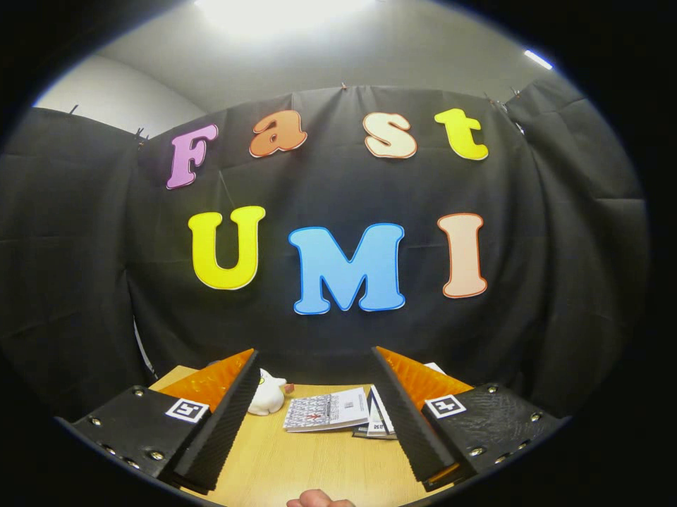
camera-to-printed booklet near (326, 410) distance:
500mm
dist the printed booklet near (326, 410) to the surface at (357, 285):
434mm
the small white figurine near (268, 394) distance to camera:
535mm
distance from camera to the surface at (324, 293):
695mm
the surface at (380, 108) to the surface at (211, 117) straight line:
749mm
the surface at (489, 174) camera depth:
620mm
spatial distance the small white figurine near (268, 394) to the surface at (228, 309):
376mm
